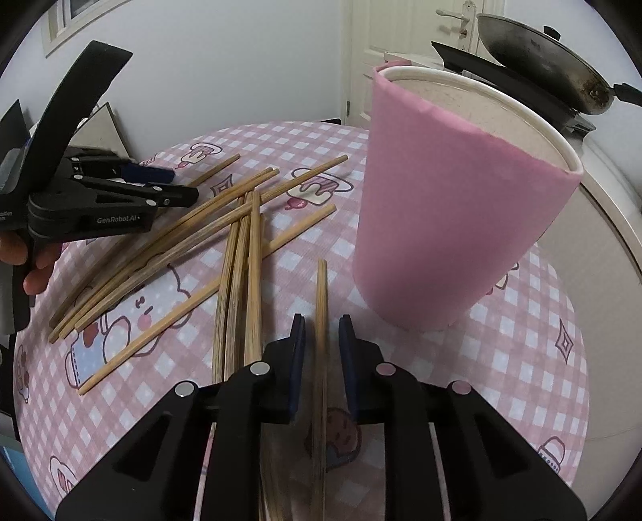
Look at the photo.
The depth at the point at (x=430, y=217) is 0.065 m.
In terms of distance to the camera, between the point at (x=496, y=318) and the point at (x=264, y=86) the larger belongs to the point at (x=264, y=86).
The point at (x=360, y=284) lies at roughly 0.134 m from the camera.
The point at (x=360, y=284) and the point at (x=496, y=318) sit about 0.093 m from each other.
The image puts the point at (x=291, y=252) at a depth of 0.155 m.
